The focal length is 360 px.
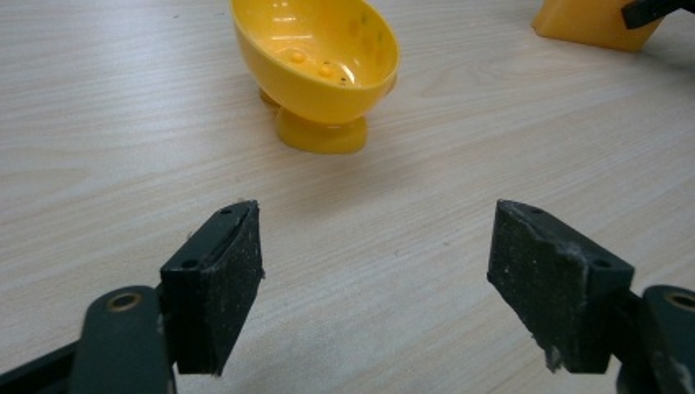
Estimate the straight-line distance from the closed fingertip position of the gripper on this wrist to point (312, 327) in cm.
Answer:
5.4

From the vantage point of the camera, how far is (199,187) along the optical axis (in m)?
0.171

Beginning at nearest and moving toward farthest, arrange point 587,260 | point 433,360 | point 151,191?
point 587,260, point 433,360, point 151,191

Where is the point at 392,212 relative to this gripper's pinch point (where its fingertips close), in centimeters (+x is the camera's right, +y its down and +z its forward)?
(1.3, 0.0, 6.7)

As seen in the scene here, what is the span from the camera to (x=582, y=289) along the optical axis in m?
0.066

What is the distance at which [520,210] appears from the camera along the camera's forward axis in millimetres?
90

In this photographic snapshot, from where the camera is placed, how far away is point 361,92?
0.493 ft

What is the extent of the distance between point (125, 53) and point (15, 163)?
0.107m

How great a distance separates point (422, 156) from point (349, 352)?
12.3cm

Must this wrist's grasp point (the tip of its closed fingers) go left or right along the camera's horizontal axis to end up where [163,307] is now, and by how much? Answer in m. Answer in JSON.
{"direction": "left", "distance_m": 0.044}

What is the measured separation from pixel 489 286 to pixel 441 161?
0.266 ft

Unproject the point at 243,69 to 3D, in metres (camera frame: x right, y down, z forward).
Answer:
(-0.072, -0.087, 0.243)

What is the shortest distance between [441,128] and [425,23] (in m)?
0.165

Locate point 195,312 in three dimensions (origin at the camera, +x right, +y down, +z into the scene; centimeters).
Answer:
(-2.8, 2.1, 6.5)

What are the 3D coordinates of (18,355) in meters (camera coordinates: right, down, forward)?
(-0.107, 0.051, 0.115)

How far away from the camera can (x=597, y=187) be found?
0.220m

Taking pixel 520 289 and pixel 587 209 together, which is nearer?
pixel 520 289

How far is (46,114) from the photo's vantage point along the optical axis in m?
0.187

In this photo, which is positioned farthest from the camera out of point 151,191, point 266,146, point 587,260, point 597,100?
point 597,100

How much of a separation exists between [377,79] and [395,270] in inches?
3.90

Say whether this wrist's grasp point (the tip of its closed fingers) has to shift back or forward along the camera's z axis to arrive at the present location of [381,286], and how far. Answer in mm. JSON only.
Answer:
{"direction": "forward", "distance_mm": 39}

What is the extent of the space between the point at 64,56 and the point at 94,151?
0.316 ft

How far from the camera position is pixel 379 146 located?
0.213m

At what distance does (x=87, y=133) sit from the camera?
18.3 cm

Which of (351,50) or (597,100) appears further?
(597,100)

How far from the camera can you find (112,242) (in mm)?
146
